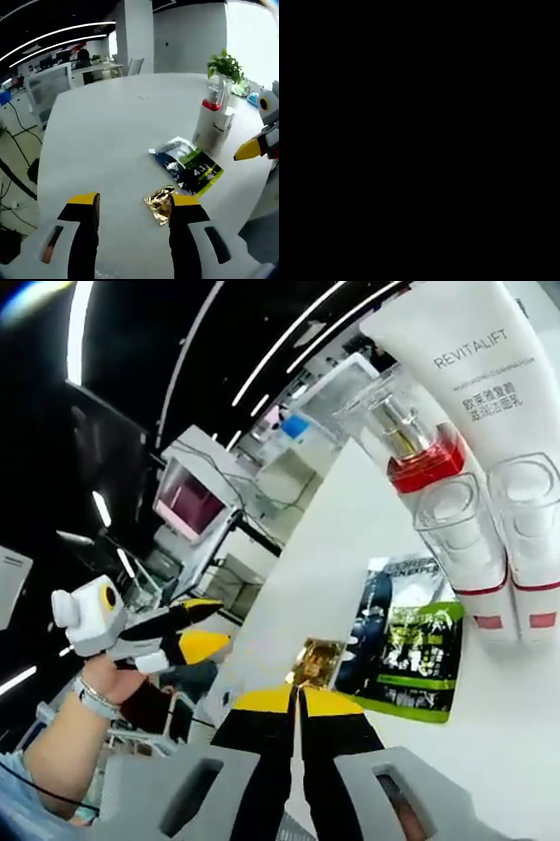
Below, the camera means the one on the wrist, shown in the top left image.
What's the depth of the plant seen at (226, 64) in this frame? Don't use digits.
seventy-two centimetres
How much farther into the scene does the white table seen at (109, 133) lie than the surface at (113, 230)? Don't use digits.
twenty centimetres
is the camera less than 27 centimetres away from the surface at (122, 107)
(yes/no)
no
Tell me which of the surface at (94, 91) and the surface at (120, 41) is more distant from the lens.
the surface at (120, 41)
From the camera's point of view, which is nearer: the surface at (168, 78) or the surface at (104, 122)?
the surface at (104, 122)
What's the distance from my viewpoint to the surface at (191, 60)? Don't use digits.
two hundred twenty-five centimetres
